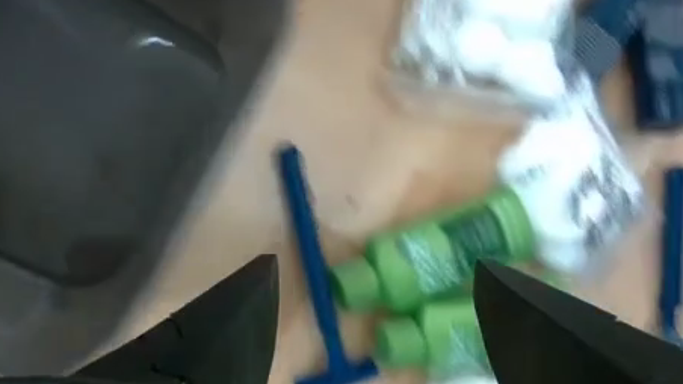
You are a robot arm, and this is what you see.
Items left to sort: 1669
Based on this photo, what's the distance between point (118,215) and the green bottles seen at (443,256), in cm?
14.1cm.

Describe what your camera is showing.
Your two gripper fingers are above a tan surface holding green bottles, blue razor-like items and clear packets with white contents, with a dark bin at the left.

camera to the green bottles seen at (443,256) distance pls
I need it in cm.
22.1cm.

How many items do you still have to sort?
1669 items

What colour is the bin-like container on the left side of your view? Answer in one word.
Grey

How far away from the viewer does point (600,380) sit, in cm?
6.5cm.

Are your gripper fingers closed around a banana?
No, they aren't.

